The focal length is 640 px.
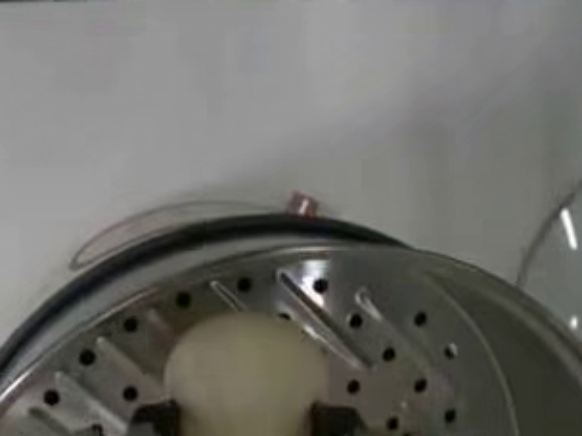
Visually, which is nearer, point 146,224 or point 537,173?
point 146,224

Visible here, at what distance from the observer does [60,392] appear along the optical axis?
24.8cm

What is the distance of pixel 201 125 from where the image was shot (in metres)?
0.414

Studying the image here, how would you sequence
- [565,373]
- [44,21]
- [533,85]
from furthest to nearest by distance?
[533,85]
[44,21]
[565,373]

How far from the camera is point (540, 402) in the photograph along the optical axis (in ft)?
1.004

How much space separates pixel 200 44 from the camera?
1.345 ft

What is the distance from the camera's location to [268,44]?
42.6 cm

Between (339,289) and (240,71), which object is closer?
(339,289)

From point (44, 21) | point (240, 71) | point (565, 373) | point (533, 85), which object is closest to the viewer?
point (565, 373)

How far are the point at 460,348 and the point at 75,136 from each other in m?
0.254

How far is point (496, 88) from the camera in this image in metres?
0.486

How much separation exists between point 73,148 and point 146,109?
2.04 inches

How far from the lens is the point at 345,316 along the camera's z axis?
289 millimetres

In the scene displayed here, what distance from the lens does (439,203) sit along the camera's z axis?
1.564 feet

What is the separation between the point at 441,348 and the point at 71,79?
264 mm

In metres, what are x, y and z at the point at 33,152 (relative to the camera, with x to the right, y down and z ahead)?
(-0.158, -0.041, 0.378)

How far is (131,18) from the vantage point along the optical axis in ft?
1.294

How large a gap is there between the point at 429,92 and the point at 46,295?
29.6 centimetres

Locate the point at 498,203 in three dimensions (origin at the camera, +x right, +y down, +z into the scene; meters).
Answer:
(0.151, -0.009, 0.494)

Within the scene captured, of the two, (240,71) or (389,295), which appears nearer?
(389,295)

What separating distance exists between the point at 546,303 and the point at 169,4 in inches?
13.99

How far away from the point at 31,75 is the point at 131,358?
20.8 cm

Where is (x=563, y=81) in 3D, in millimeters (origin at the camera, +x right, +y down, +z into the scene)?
(199, -99, 505)
